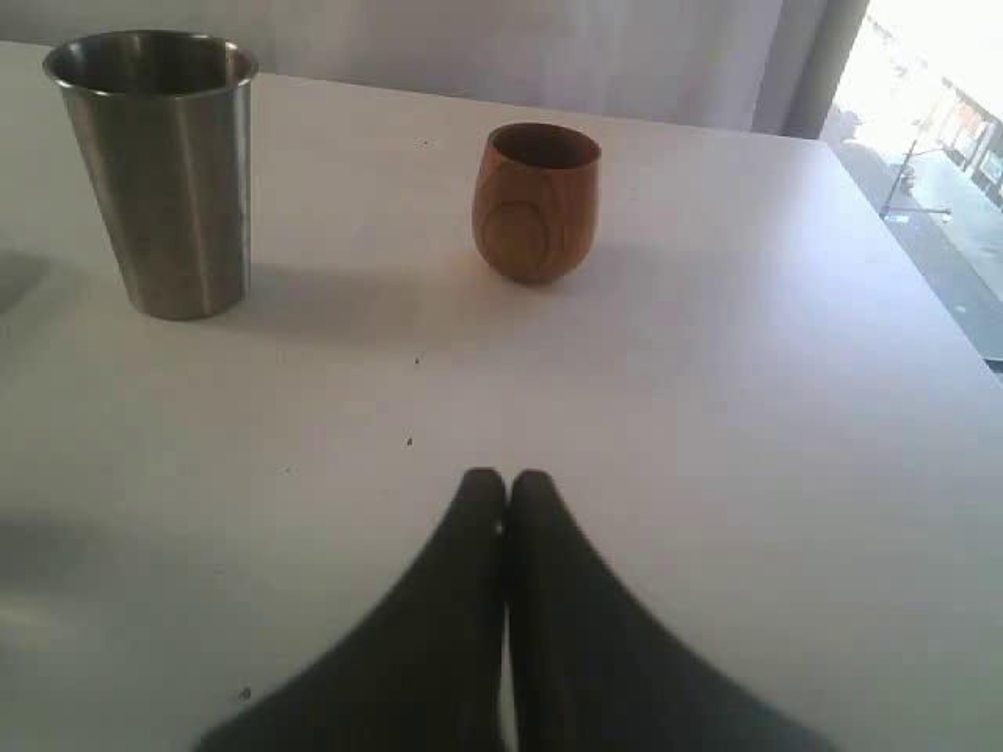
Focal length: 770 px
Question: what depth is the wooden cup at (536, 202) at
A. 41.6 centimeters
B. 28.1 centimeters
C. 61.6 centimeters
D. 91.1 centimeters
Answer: A

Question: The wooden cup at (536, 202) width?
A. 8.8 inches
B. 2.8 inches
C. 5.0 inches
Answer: B

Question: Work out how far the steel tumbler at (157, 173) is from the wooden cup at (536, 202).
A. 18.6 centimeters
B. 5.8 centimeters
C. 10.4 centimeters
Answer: A

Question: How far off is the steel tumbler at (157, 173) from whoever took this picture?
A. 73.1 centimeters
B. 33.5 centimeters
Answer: B

